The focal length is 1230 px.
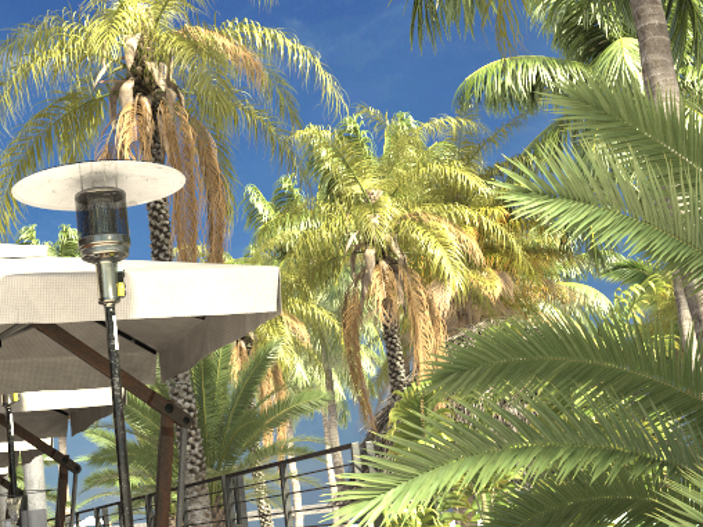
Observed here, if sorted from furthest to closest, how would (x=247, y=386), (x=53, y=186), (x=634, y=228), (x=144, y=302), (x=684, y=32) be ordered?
(x=247, y=386) > (x=684, y=32) > (x=144, y=302) > (x=53, y=186) > (x=634, y=228)

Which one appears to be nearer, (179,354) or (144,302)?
(144,302)

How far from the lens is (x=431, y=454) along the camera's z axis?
4673 mm

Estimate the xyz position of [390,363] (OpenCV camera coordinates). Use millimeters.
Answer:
(712, 1824, 22524)

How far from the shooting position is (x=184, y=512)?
6.96 metres

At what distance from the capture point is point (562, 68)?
2954cm

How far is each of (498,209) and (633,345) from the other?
78.5 feet

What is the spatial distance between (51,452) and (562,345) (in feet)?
16.6

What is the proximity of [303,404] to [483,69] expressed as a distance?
38.1 ft

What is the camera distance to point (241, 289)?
5531 millimetres

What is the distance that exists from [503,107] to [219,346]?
87.1 ft

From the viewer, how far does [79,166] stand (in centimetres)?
469

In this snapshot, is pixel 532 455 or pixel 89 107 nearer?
pixel 532 455

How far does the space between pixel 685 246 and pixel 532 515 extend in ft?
7.82

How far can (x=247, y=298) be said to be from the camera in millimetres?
5533

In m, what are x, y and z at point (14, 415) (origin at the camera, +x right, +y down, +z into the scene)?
(-2.95, 1.33, 10.56)

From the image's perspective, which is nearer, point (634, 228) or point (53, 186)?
point (634, 228)

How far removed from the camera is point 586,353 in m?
5.81

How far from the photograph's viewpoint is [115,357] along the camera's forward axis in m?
4.76

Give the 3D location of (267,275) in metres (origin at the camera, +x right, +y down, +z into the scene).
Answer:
(-0.38, 0.06, 5.60)

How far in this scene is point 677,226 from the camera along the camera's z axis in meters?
4.56

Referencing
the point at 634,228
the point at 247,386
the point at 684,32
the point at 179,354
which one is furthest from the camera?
the point at 247,386

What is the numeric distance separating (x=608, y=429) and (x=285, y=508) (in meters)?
1.46
